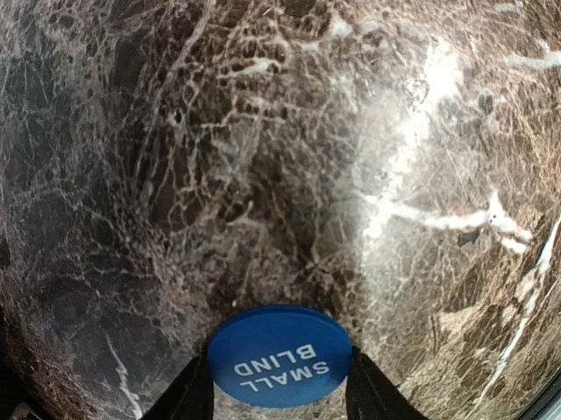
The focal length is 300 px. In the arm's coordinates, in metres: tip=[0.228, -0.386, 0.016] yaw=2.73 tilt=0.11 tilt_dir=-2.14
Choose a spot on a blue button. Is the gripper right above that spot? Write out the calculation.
Blue button: at (277, 356)
Spot straight below the gripper: (280, 370)
Offset right in the picture ≈ -0.001 m
Offset up in the picture ≈ 0.009 m
Picture right, in the arm's axes = (cos(yaw), sin(yaw)) = (cos(2.73), sin(2.73)) = (-0.916, 0.400)
Picture up, in the arm's axes = (-sin(yaw), cos(yaw)) = (-0.400, -0.916)
Move = offset right × picture right + offset up × picture up = -0.001 × (-0.916, 0.400) + 0.009 × (-0.400, -0.916) = (-0.003, -0.009) m
New position = tip + move = (0.228, -0.386) + (-0.003, -0.009) = (0.225, -0.395) m
Distance to move = √((-0.003)² + (-0.009)²) = 0.009 m
Lined up (within 0.02 m)? 0.009 < 0.02, so yes
